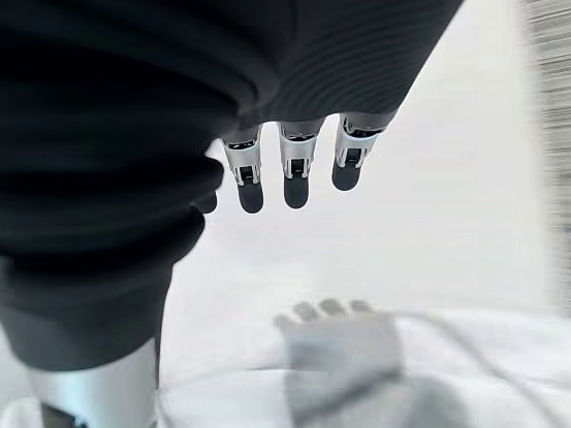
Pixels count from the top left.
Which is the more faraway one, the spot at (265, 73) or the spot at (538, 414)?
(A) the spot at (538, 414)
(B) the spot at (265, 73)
A

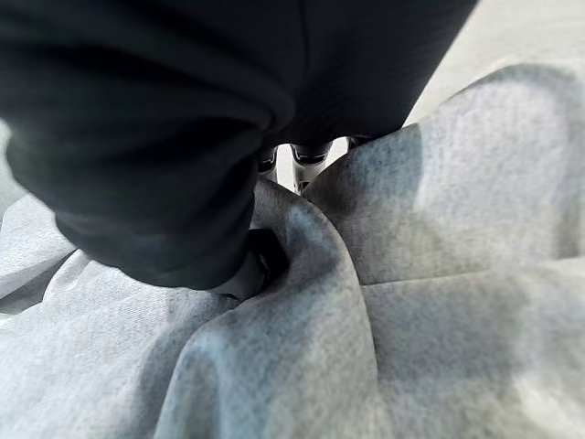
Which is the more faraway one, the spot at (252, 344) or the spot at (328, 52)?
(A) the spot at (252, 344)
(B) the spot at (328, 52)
A

